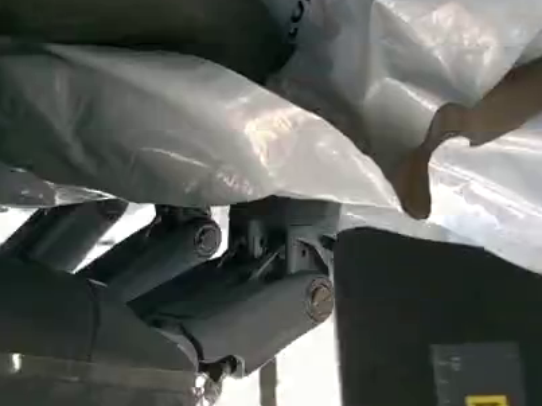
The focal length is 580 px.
Measured from the camera, the spot at (475,394) is 336 millimetres away.
The spot at (531,350) is at a depth of 342 millimetres.
From the look of it, the spot at (517,389) is 337 millimetres from the camera.
The scene depth at the spot at (527,338) is 343 millimetres.
The estimated distance from the spot at (475,394) to the spot at (531,350) is 43 millimetres.
